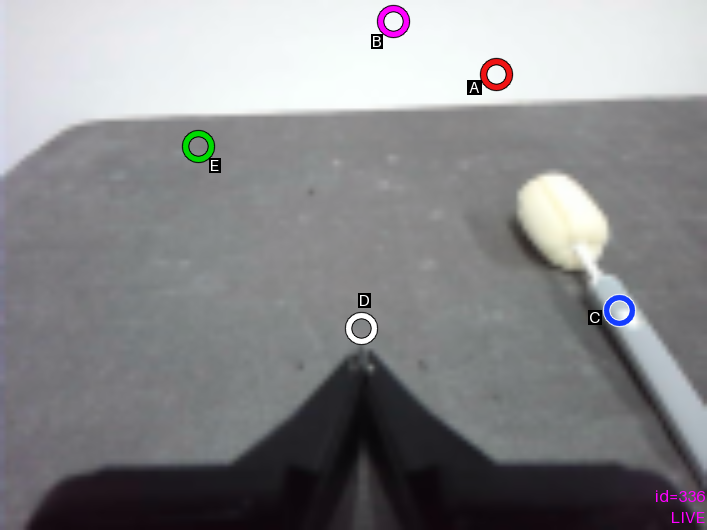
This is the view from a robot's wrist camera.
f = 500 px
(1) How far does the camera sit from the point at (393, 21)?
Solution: 65.7cm
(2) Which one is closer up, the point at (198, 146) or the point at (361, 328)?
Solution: the point at (361, 328)
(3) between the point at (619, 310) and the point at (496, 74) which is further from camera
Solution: the point at (496, 74)
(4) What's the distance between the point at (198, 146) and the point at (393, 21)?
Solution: 30.0cm
